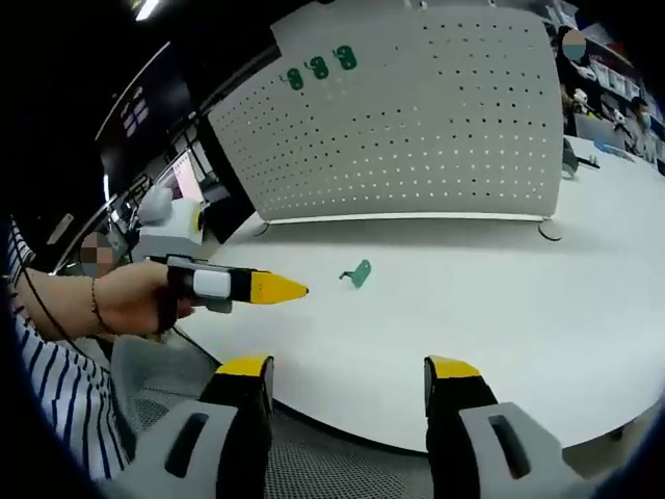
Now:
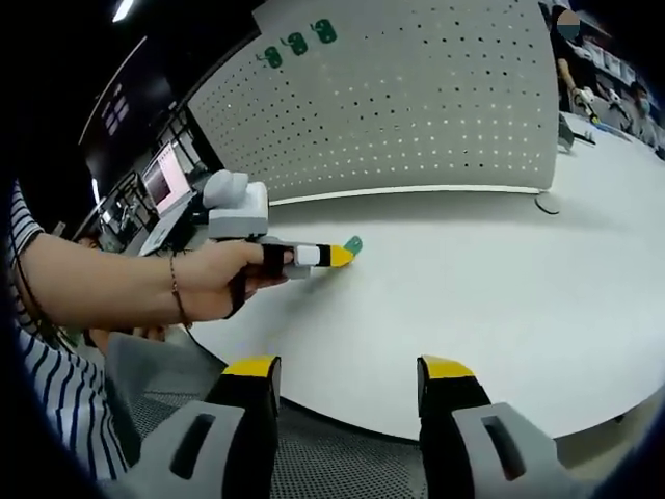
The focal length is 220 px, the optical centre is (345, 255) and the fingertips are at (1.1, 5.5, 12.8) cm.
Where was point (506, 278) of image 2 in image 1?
[507, 302]
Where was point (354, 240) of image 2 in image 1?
[364, 264]
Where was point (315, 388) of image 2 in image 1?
[317, 398]
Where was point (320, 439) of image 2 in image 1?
[321, 447]
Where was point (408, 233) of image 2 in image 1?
[416, 258]
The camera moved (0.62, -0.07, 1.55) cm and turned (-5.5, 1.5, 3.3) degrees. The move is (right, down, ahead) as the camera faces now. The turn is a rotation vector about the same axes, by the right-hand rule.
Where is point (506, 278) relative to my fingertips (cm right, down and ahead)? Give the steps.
Same point in image 1: (507, 302)
Lens distortion: too large to triangulate
Depth by eye ≈ 20.7 cm
Right of the camera ≈ 18.9 cm
Down from the camera ≈ 2.7 cm
From the fingertips = (right, down, depth) - fingertips = (18.9, 2.7, 20.7) - (1.1, 5.5, 12.8) = (17.8, -2.8, 7.9) cm
If I closed now, would that point be between the fingertips? no
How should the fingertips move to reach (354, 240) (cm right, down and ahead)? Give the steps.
Same point in image 1: (364, 264)
Lens distortion: small
With the camera's turn undone = (364, 264) rotated by (5.5, -1.5, -3.3) degrees = (358, 242)
Parallax in x = 358 - 354 = 4 px, too small to triangulate
Depth by eye ≈ 31.2 cm
Right of the camera = (x - centre x) · depth / focal length = (354 - 345) · 31.2 / 220 = 1.3 cm
Down from the camera = (y - centre y) · depth / focal length = (240 - 255) · 31.2 / 220 = -2.1 cm
From the fingertips = (right, down, depth) - fingertips = (1.3, -2.1, 31.2) - (1.1, 5.5, 12.8) = (0.2, -7.6, 18.4) cm
If I closed now, would that point be between the fingertips? no
